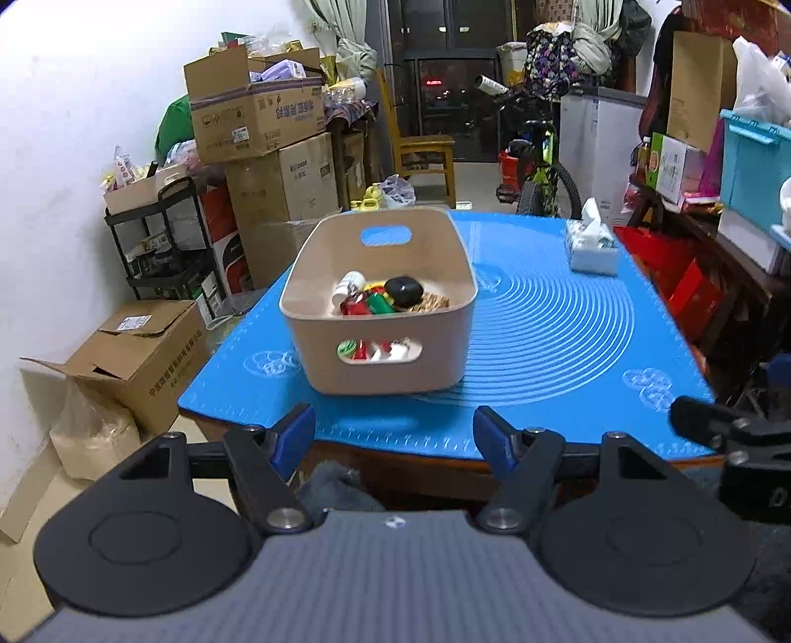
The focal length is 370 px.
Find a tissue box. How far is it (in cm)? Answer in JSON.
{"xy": [591, 248], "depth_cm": 58.5}
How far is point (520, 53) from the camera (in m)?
2.13
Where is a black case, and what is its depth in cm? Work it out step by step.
Position in the image: (404, 291)
Edge pixels: (391, 299), (418, 282)
Apparent span = √((418 − 391)² + (299 − 282)²) = 32 px
Physical span ≈ 4.2 cm
Distance = focal length × physical span ÷ apparent span = 370 × 4.2 ÷ 32 = 48.6 cm
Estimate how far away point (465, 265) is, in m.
0.43
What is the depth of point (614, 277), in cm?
59.3
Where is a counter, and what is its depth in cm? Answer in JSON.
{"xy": [544, 342], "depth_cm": 46.7}
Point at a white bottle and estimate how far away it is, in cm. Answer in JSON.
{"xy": [346, 286], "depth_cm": 54.1}
